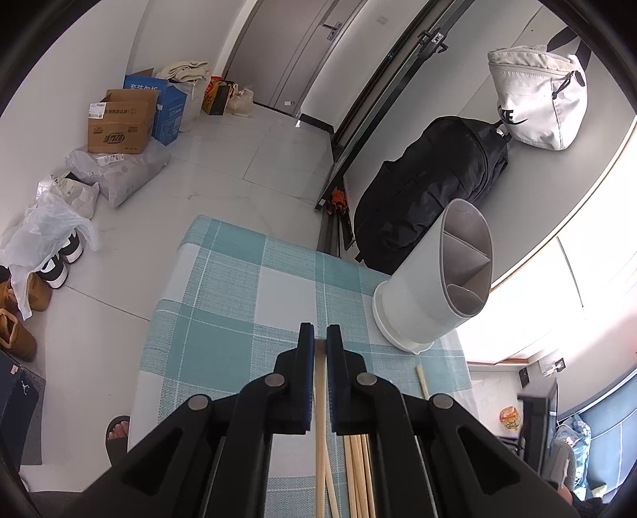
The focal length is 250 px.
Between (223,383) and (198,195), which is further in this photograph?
(198,195)

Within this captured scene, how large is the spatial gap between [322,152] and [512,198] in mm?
1520

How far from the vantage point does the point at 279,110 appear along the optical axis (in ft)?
6.400

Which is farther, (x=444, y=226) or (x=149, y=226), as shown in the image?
(x=149, y=226)

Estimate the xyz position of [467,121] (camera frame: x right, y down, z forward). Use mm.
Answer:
(330, -331, 389)

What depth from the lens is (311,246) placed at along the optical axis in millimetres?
972

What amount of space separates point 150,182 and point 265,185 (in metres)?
0.532

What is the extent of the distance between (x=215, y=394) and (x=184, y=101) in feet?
4.238

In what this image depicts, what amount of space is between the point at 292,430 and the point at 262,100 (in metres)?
2.513

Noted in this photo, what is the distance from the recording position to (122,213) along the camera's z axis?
63.0 cm

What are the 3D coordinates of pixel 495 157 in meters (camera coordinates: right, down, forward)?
(0.365, -0.235, 0.365)

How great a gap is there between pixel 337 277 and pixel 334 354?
22.9 centimetres

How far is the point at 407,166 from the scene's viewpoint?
0.524m

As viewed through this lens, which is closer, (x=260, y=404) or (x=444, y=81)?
(x=260, y=404)

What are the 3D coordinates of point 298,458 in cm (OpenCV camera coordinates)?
(-1.6, 15.6, 16.1)

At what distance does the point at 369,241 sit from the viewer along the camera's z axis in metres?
0.597

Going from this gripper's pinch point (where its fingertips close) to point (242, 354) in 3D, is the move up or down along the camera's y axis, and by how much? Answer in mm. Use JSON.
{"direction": "down", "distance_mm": 38}

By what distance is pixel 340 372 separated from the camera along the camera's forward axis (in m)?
0.081

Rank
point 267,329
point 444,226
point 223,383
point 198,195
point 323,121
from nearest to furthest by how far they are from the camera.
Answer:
point 223,383 → point 267,329 → point 444,226 → point 198,195 → point 323,121

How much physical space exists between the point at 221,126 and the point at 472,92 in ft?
4.624

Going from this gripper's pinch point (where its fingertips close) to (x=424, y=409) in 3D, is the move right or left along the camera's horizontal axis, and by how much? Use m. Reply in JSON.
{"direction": "right", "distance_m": 0.035}

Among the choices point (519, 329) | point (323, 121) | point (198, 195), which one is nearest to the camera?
point (519, 329)

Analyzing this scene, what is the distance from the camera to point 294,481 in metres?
0.145

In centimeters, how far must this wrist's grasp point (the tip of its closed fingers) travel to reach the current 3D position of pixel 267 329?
11.1

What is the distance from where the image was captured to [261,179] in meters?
1.102

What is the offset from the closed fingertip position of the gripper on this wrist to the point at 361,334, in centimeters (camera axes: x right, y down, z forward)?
(5.2, 3.8, 14.9)

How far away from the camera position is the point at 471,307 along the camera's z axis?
24.3 centimetres
